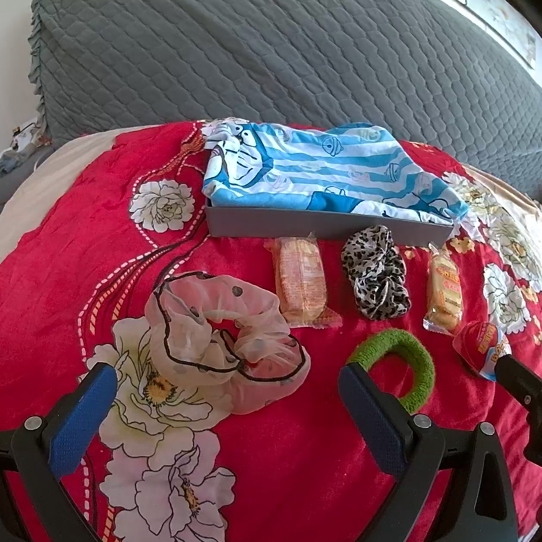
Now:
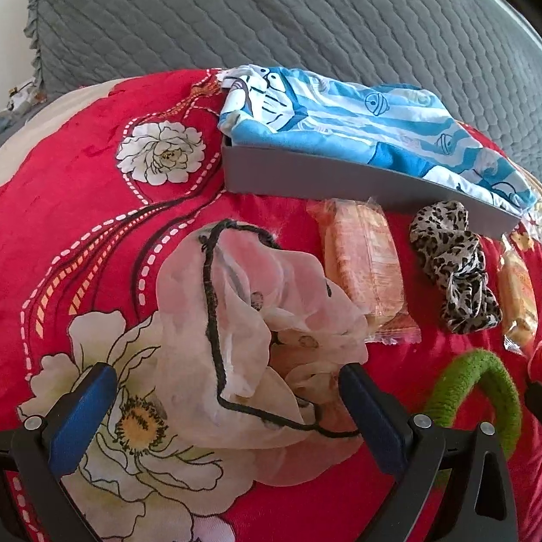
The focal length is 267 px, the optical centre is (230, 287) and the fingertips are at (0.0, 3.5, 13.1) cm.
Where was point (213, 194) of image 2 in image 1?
[202, 237]
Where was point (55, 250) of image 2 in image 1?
[95, 279]
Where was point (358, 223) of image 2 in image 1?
[296, 252]
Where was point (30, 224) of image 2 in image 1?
[69, 261]
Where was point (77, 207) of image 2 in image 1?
[103, 248]
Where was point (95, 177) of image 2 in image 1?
[114, 226]
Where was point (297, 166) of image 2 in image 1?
[256, 217]
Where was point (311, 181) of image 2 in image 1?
[267, 225]
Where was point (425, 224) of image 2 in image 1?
[351, 246]
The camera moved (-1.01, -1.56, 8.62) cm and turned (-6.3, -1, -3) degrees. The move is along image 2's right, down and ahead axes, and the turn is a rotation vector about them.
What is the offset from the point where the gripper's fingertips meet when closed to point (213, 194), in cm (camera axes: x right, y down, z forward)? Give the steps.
Same point in image 1: (202, 237)
Lens distortion: too large to triangulate
Estimated depth ≈ 19.8 cm
Right of the camera ≈ -1.3 cm
Down from the camera ≈ -7.2 cm
Offset = (right, down, depth) - fingertips = (-1.3, -7.2, 19.8) - (0.0, 3.5, 13.1) = (-1.3, -10.7, 6.7) cm
Would closing now pinch that exact spot? no
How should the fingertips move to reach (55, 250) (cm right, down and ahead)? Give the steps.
Same point in image 1: (95, 279)
Lens distortion: too large to triangulate
Estimated depth ≈ 14.3 cm
Right of the camera ≈ -11.2 cm
Down from the camera ≈ -2.4 cm
Offset = (right, down, depth) - fingertips = (-11.2, -2.4, 14.3) - (0.0, 3.5, 13.1) = (-11.2, -5.9, 1.2) cm
Would closing now pinch that exact spot? no
